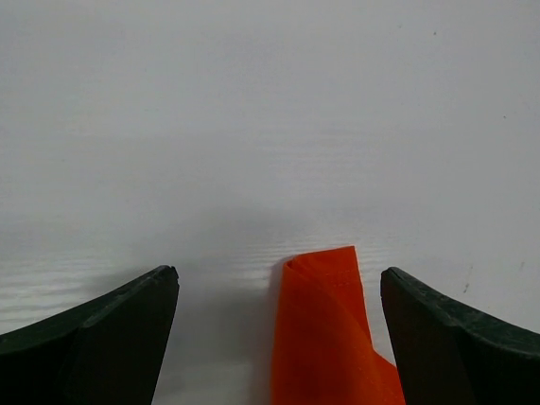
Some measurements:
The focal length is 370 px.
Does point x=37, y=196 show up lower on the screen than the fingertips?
no

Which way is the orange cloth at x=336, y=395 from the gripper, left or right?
right

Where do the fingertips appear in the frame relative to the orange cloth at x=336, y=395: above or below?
above

